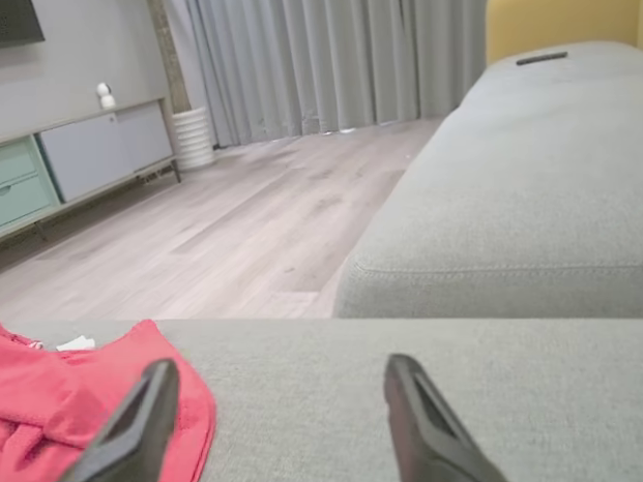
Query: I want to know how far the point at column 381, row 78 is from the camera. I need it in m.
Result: 3.7
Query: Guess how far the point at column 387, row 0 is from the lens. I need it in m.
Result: 3.5
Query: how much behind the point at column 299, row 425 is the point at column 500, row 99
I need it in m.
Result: 1.0
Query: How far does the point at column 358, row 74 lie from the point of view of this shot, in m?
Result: 3.7
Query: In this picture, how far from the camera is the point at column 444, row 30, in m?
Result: 3.5
